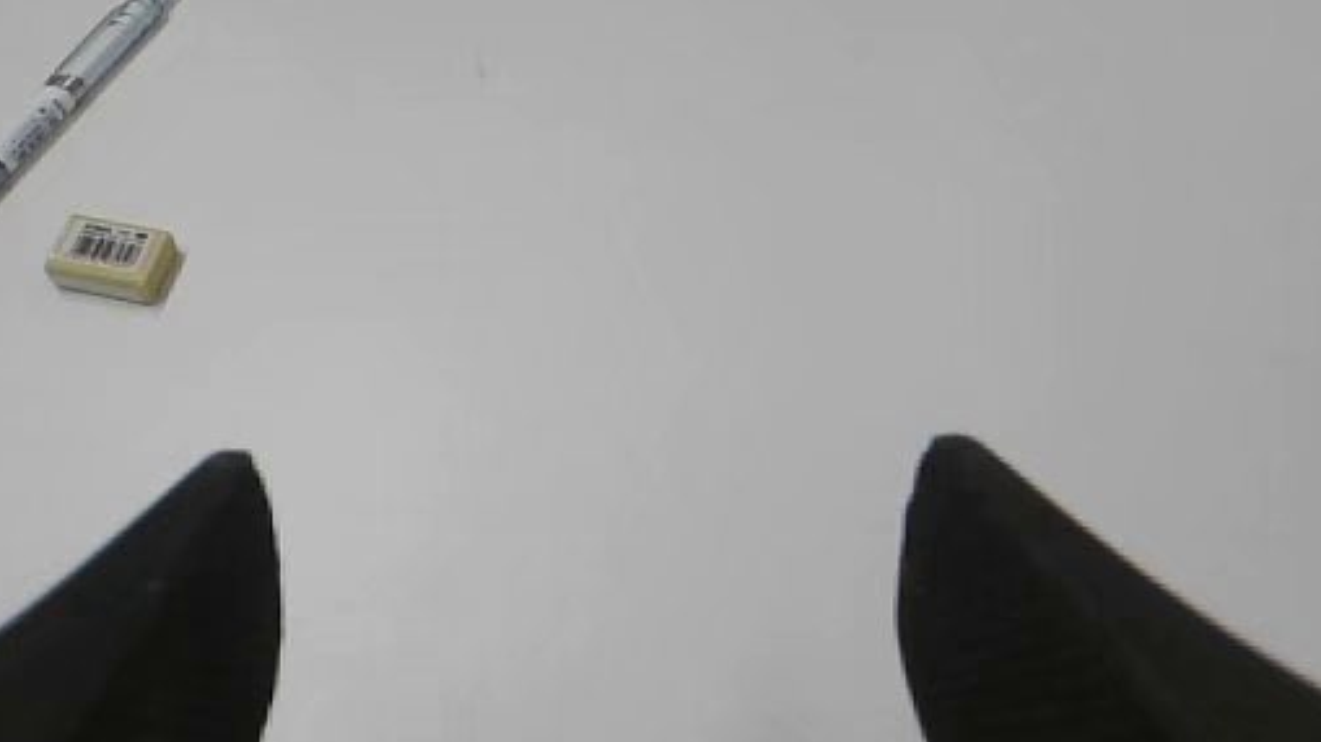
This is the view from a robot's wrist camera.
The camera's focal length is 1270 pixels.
Q1. To drag the yellow eraser away from the centre of the photo, which way should it be pulled, left or right?
A1. Left

Q2. Would a gripper nudging the yellow eraser straight to the image's vertical midline push it left or right?
A2. Right

